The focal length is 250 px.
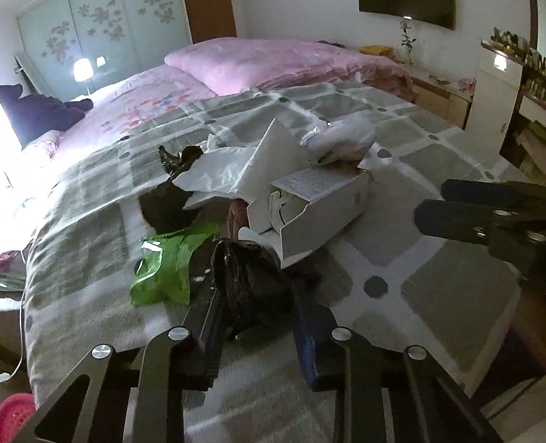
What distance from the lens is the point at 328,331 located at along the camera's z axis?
0.269ft

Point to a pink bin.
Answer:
(11, 420)

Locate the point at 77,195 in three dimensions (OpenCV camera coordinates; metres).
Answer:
(-0.225, -0.031, 0.232)

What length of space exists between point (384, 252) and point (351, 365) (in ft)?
0.397

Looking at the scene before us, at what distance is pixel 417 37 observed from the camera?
1.251m

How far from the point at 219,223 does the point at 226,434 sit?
131 millimetres

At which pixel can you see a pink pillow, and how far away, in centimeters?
(257,62), 76.1 centimeters

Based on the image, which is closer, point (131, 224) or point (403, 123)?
point (131, 224)

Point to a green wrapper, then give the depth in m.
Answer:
(165,269), 0.141 m

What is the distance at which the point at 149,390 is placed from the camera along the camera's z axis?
49 millimetres

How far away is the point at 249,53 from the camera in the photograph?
93.3 cm

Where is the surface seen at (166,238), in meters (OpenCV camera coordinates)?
(-0.071, 0.012, 0.160)

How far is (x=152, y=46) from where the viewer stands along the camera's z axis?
2.486 m

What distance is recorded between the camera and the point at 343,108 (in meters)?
0.350

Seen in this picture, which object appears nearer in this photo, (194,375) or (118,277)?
(194,375)

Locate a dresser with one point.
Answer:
(506, 87)

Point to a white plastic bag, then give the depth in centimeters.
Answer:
(343, 135), 16.3 centimeters

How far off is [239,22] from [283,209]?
4.418 meters

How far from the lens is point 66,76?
2014mm

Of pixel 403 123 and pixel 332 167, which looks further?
pixel 403 123

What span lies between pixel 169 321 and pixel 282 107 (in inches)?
12.71

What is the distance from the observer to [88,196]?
230 mm

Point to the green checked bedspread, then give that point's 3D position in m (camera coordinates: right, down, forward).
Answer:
[402,264], at (0.090, 0.030, 0.160)
